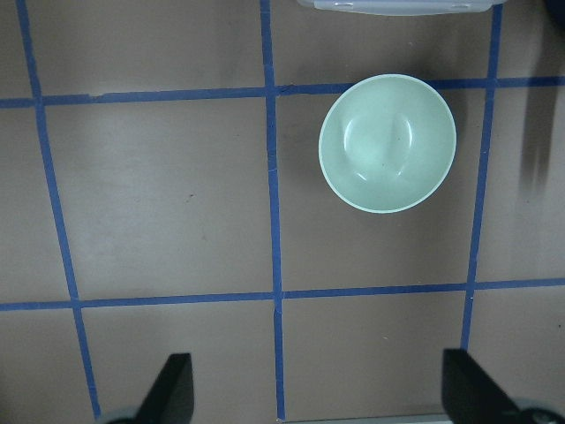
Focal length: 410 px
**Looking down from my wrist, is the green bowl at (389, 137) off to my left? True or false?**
false

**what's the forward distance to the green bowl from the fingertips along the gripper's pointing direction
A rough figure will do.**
Around 30 cm to go.

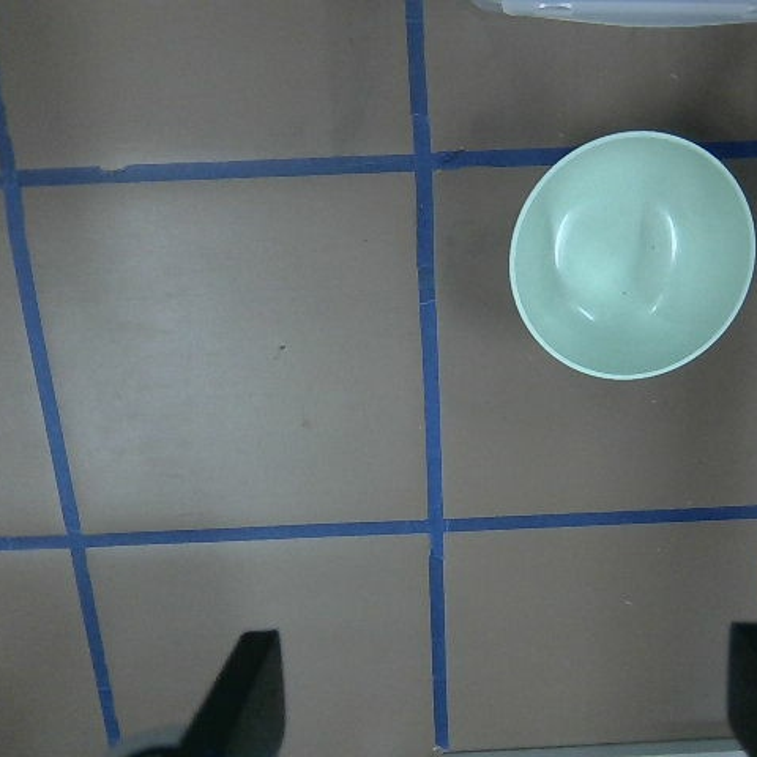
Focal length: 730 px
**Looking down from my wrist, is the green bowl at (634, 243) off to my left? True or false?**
false

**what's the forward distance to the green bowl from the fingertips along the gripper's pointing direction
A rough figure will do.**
Around 30 cm to go.

